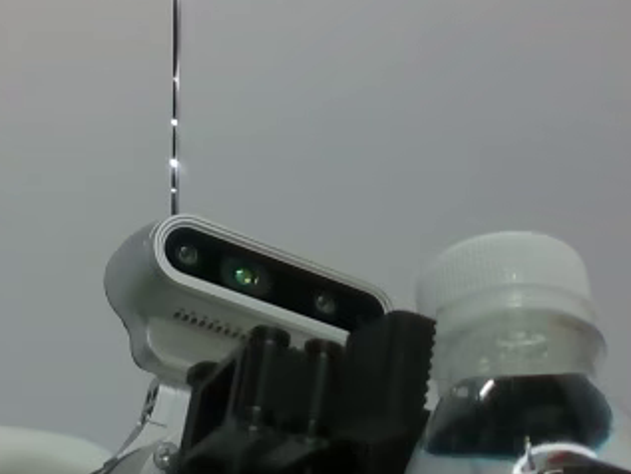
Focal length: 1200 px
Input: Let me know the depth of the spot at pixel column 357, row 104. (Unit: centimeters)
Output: It's roughly 85.6 cm from the lens.
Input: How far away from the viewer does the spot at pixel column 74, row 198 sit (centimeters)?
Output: 80.4 cm, roughly.
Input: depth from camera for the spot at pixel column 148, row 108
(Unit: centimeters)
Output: Roughly 82.2 cm.
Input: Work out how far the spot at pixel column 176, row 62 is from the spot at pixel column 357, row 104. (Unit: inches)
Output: About 5.1 in, straight-line.
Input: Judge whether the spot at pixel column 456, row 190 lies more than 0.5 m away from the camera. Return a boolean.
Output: True
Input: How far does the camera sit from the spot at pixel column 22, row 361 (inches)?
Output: Depth: 30.8 in.
